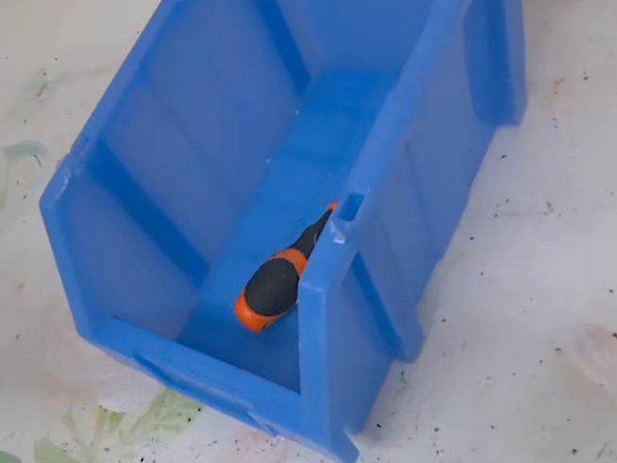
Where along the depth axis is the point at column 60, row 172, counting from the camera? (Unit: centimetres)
28.9 centimetres
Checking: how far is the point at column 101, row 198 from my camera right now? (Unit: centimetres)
30.1 centimetres
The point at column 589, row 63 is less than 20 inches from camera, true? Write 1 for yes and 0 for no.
1
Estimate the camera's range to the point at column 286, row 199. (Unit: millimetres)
380 millimetres
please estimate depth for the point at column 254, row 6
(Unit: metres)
0.368 metres
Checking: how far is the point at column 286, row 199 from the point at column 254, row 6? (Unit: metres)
0.097 metres
